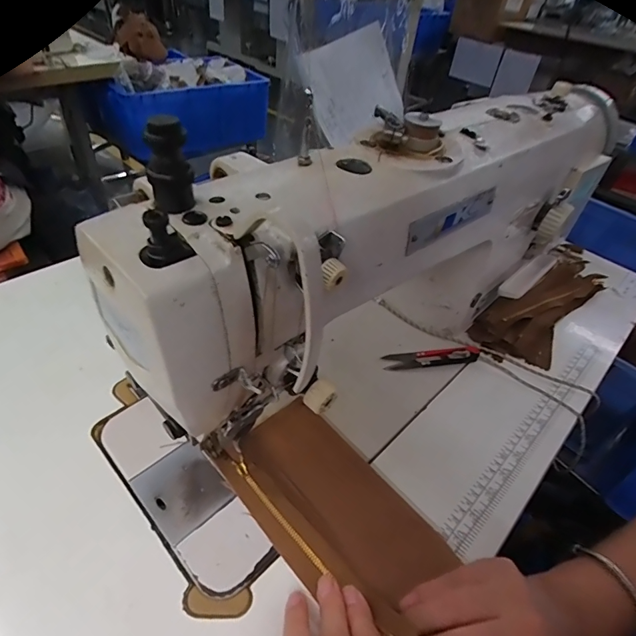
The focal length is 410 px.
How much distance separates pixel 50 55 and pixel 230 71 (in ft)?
1.655

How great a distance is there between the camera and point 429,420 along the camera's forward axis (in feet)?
1.267

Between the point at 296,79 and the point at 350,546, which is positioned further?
the point at 296,79

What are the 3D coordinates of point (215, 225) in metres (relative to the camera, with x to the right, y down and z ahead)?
(-0.046, -0.041, 0.182)

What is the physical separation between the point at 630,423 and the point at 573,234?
1.926ft

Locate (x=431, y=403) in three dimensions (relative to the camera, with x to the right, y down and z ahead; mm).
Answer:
(111, 83, 398)

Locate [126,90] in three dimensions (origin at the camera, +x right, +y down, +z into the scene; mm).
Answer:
(-540, -641, 1150)

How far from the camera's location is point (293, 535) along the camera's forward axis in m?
0.298

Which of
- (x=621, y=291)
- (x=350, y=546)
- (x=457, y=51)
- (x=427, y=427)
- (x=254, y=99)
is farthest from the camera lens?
(x=457, y=51)

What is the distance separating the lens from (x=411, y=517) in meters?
0.317

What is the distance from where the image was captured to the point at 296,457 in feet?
1.127

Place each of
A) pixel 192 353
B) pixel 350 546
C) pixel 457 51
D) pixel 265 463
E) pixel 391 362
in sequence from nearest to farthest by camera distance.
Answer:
pixel 192 353 → pixel 350 546 → pixel 265 463 → pixel 391 362 → pixel 457 51

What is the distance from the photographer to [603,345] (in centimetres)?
47.5

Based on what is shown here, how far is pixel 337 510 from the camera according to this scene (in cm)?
31.7

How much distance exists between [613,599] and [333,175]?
13.60 inches

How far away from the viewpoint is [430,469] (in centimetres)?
35.4

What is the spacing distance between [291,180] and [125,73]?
1203 mm

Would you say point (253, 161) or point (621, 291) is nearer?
point (253, 161)

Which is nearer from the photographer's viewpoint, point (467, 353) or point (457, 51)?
point (467, 353)

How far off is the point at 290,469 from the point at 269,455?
0.068 ft

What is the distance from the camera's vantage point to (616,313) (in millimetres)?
524

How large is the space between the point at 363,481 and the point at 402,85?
593mm

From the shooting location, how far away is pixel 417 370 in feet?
1.391
